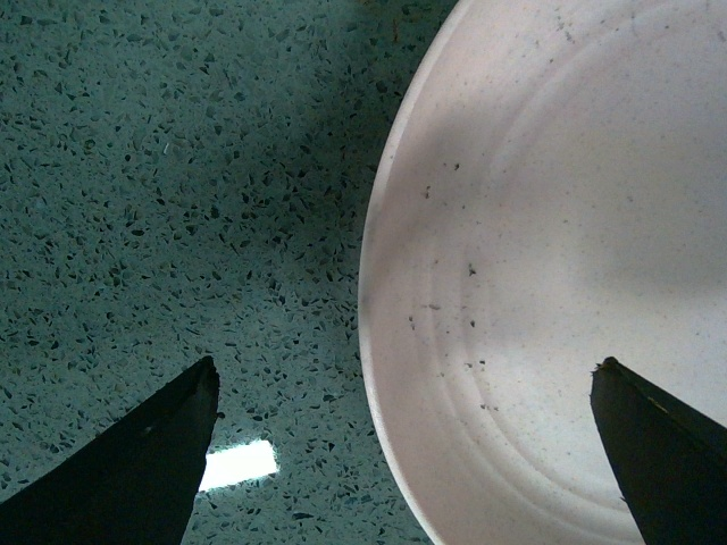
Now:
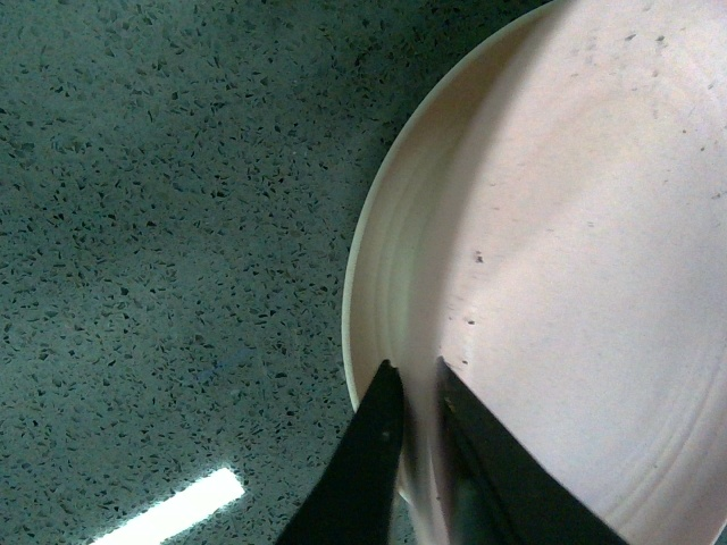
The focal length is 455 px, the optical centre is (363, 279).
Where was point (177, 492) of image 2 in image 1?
out of view
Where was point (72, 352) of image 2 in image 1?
out of view
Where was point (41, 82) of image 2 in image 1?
out of view
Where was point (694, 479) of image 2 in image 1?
out of view
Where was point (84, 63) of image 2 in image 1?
out of view
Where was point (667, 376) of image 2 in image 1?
out of view
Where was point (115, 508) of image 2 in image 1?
out of view
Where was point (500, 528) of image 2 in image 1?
on the gripper
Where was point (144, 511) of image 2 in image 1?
out of view
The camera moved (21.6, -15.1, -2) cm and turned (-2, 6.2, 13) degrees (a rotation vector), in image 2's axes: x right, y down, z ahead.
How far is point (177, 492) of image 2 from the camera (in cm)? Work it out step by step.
In image 1: out of view, so can't triangulate
Depth by eye ≈ 17.6 cm
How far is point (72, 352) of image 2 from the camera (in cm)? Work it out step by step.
In image 1: out of view, so can't triangulate
Depth by eye ≈ 15.9 cm
